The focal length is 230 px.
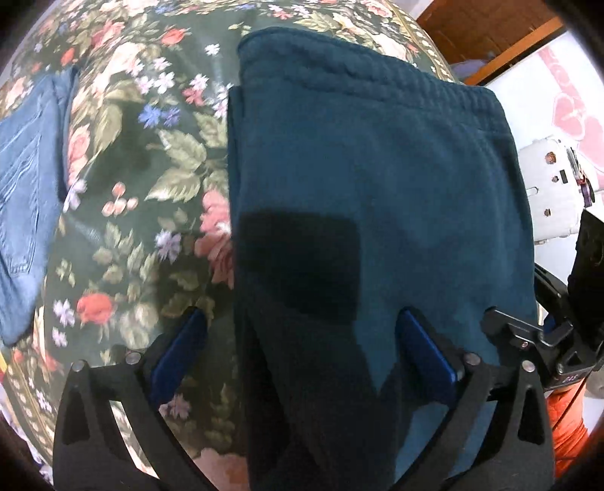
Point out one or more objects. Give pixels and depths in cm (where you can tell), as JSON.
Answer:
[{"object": "floral bedspread", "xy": [144, 181], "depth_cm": 9.6}, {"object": "white appliance", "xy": [547, 189]}]

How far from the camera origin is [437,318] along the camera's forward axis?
12.9cm

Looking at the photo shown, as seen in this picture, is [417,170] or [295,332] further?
[417,170]

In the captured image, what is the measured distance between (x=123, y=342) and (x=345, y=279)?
0.392ft

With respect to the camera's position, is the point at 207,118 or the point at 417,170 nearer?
the point at 207,118

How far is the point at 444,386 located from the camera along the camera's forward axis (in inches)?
2.49

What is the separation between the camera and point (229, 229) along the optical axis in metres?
0.119

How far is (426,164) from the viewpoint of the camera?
145mm

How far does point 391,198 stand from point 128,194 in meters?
0.147

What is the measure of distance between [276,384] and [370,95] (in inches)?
7.56

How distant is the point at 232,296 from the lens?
0.114m

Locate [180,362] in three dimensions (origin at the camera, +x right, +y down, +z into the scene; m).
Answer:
(-0.051, 0.049, 0.078)

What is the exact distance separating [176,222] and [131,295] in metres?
0.043

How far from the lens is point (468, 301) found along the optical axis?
139mm

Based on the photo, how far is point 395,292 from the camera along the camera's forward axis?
124 millimetres

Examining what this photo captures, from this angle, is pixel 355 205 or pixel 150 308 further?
pixel 355 205

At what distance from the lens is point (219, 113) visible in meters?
0.123

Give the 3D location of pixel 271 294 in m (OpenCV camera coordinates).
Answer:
(-0.015, 0.024, 0.107)
